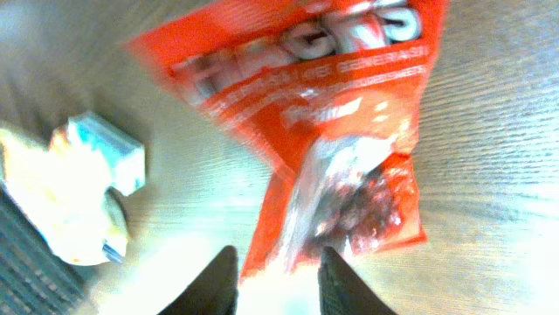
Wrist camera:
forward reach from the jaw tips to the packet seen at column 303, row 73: 0.051 m
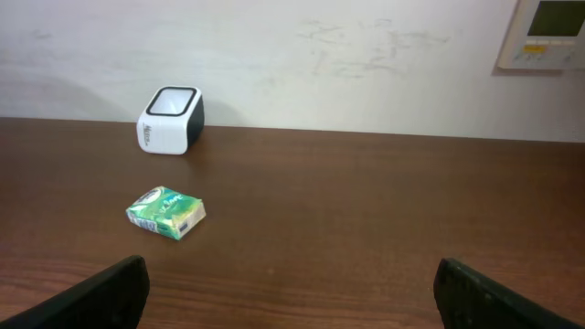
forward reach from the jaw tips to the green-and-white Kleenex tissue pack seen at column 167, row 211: 0.218 m
